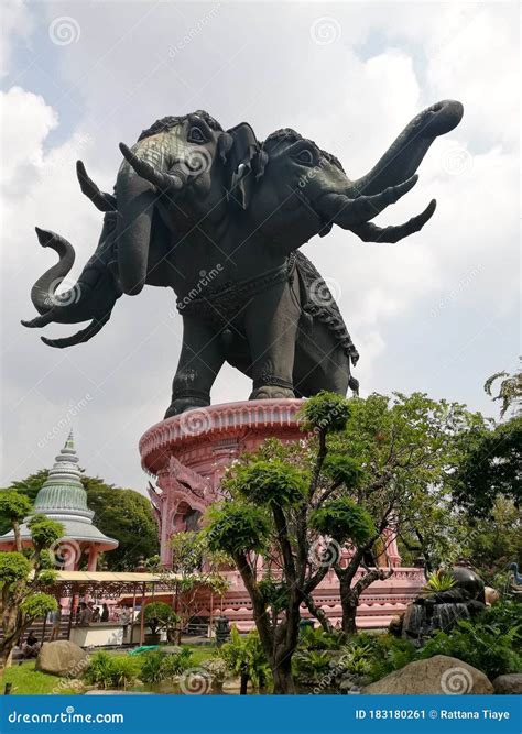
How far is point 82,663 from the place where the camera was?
37.5 ft

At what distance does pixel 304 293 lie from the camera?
2041 centimetres

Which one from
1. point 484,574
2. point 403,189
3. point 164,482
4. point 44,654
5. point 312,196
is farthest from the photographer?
point 484,574

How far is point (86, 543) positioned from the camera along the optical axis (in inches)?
1157

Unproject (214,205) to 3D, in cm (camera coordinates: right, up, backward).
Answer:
(-123, 425, -1775)

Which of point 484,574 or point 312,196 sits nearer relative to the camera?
point 312,196

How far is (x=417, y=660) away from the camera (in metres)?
8.35

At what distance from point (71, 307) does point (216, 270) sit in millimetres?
4146

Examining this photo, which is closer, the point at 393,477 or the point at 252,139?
the point at 393,477

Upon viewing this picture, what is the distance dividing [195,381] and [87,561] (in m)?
16.3

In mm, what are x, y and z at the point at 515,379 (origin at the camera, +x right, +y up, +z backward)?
(7939, -377, -21047)

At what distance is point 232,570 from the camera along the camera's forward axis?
52.4 ft

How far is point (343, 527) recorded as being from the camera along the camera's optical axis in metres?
7.86

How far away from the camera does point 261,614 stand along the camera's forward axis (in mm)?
8164

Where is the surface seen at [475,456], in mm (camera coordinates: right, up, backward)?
(6670, -2778, -21047)

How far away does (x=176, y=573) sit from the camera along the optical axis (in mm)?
16391

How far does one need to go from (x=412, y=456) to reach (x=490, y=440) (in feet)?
27.3

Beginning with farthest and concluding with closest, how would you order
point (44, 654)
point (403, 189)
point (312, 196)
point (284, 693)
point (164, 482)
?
1. point (164, 482)
2. point (312, 196)
3. point (403, 189)
4. point (44, 654)
5. point (284, 693)

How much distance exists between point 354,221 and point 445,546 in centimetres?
771

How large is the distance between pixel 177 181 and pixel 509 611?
11.3 meters

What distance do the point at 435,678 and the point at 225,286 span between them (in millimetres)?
12640

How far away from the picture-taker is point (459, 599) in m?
11.7

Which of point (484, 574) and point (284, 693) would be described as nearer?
point (284, 693)
